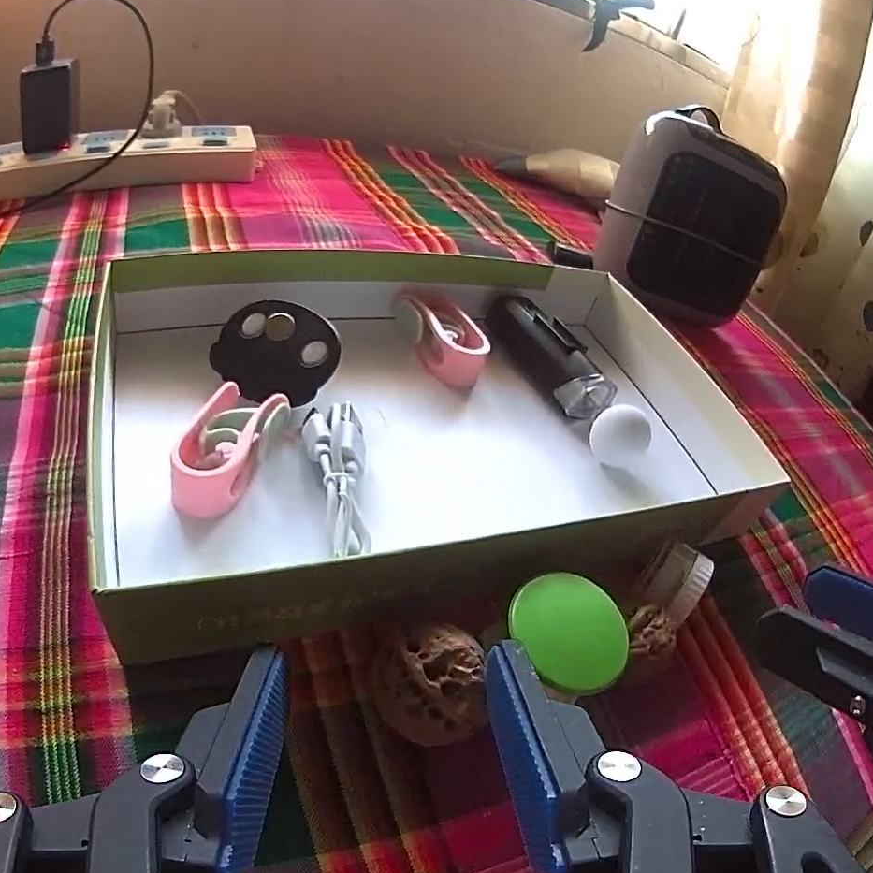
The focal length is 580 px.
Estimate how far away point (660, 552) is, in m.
0.166
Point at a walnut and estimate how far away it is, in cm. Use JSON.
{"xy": [430, 669], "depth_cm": 12.4}
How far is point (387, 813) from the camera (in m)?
0.124
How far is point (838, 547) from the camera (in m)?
0.231
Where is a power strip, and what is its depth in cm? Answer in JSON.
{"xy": [201, 154], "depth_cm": 32.0}
